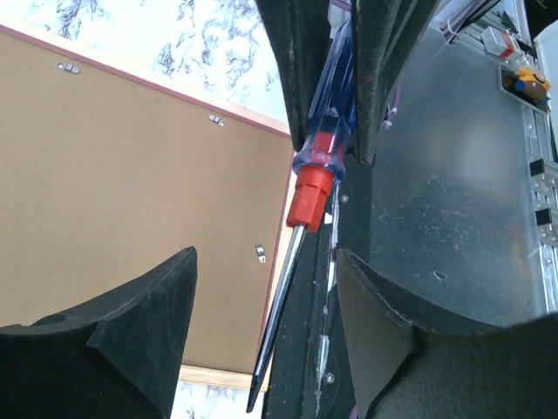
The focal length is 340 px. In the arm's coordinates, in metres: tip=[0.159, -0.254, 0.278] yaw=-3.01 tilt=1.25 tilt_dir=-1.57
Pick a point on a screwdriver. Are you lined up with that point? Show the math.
Screwdriver: at (318, 166)
Where the gripper would land if lowered straight down: (266, 257)
Error right in the picture ~ 0.008 m
Error up in the picture ~ 0.026 m
Picture right, in the arm's axes = (cos(yaw), sin(yaw)) = (cos(-3.01), sin(-3.01)) = (-0.991, -0.131)
Picture up, in the arm's axes = (-sin(yaw), cos(yaw)) = (0.131, -0.991)
Move = error right * picture right + error up * picture up = 0.008 * (-0.991, -0.131) + 0.026 * (0.131, -0.991) = (-0.005, -0.027) m
Target = tip + move = (0.159, -0.254) + (-0.005, -0.027) = (0.154, -0.281) m
Length of the move = sqrt((-0.005)**2 + (-0.027)**2) = 0.027 m
Lined up (within 0.02 m)? 0.027 >= 0.02, so no
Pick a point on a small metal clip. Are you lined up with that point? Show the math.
Small metal clip: at (260, 252)
Where the gripper would land if lowered straight down: (266, 257)
Error right in the picture ~ 0.075 m
Error up in the picture ~ 0.067 m
Picture right, in the arm's axes = (cos(yaw), sin(yaw)) = (cos(-3.01), sin(-3.01)) = (-0.991, -0.131)
Picture up, in the arm's axes = (-sin(yaw), cos(yaw)) = (0.131, -0.991)
Move = error right * picture right + error up * picture up = 0.075 * (-0.991, -0.131) + 0.067 * (0.131, -0.991) = (-0.066, -0.076) m
Target = tip + move = (0.159, -0.254) + (-0.066, -0.076) = (0.093, -0.330) m
Length of the move = sqrt((-0.066)**2 + (-0.076)**2) = 0.101 m
Lined up (within 0.02 m)? 0.101 >= 0.02, so no
